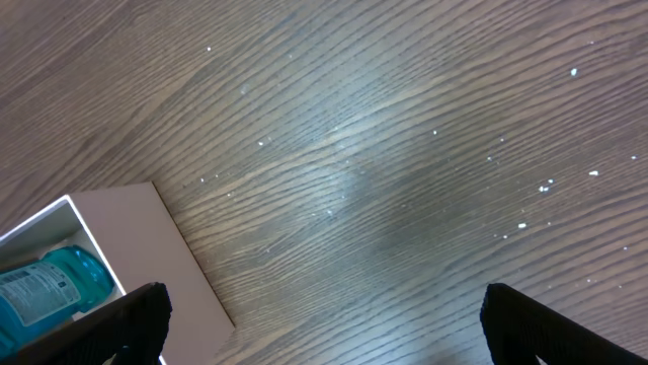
> Robot self-check: advance 12 centimeters in gripper direction; still short of the bottle? Answer yes or no.
Yes.
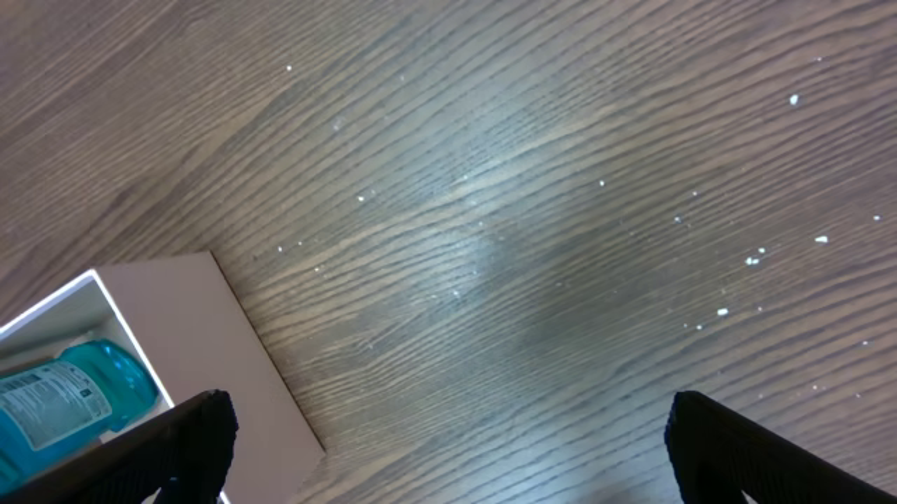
> Robot self-check: advance 9 centimeters in gripper direction; still short of the bottle? Answer yes or no.
Yes.
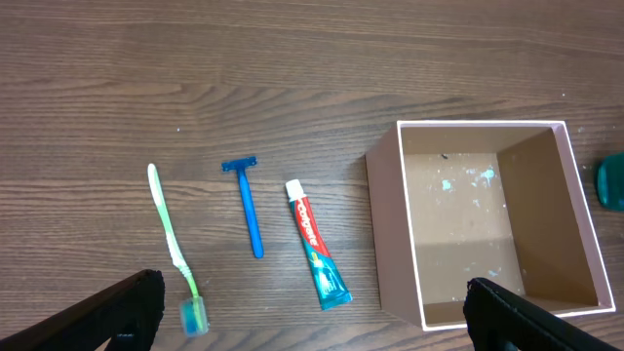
> Robot self-check: advance 40 centimeters in gripper direction; still short of the smooth blue plastic razor? Answer yes or no.
No.
